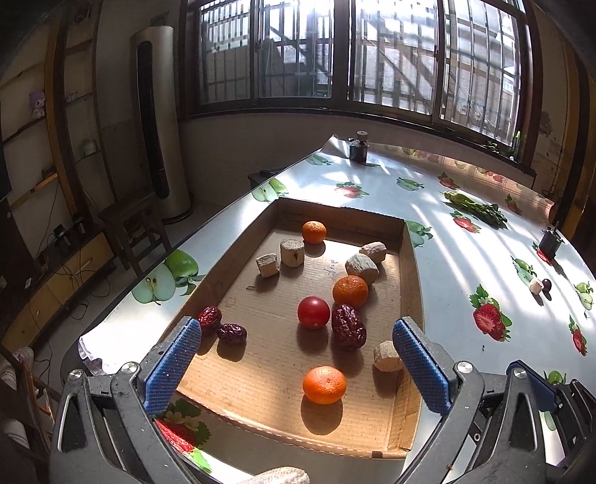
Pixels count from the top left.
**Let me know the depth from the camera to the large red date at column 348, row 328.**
About 7.3in.

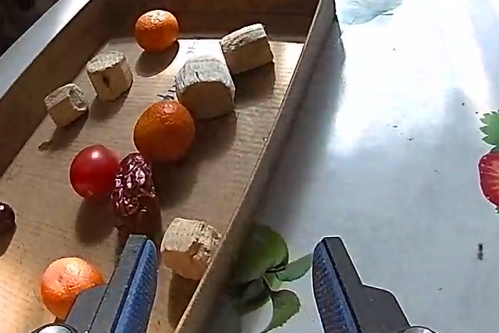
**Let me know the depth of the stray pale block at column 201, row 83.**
About 10.3in.

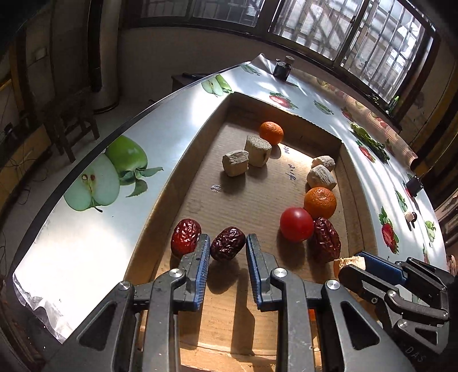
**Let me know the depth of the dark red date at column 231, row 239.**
About 4.7in.

